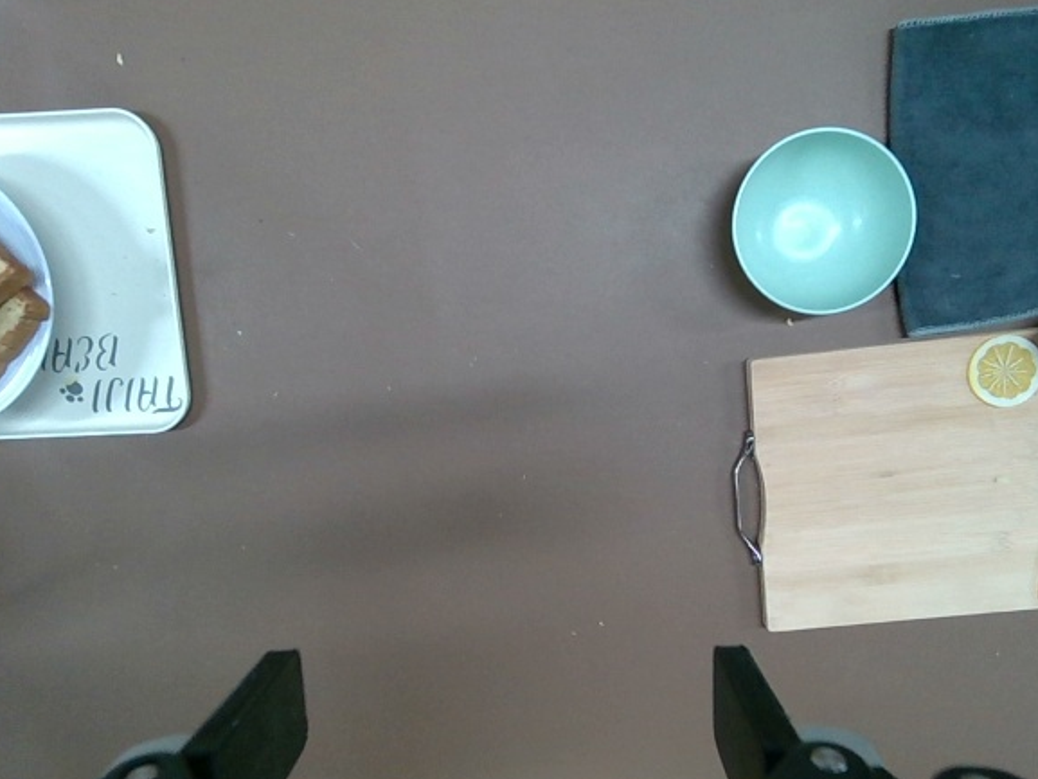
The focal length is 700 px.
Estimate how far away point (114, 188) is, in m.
0.570
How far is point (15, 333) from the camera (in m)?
0.536
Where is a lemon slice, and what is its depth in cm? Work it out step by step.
Location: (1006, 367)
Edges: (1006, 335), (1006, 407)
Apparent size = 407 - 335 = 72 px
Actual size ~ 5.8 cm
Distance = focal length * actual size / apparent size = 700 * 5.8 / 72 = 56.4 cm
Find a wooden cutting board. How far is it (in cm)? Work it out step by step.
Location: (909, 488)
Edges: (931, 340), (955, 614)
Apparent size = sqrt((955 - 931)**2 + (614 - 340)**2) = 275 px
Actual size ~ 23.6 cm
Distance = focal length * actual size / apparent size = 700 * 23.6 / 275 = 60.1 cm
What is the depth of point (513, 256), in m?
0.568
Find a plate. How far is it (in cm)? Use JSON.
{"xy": [18, 241], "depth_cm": 53.5}
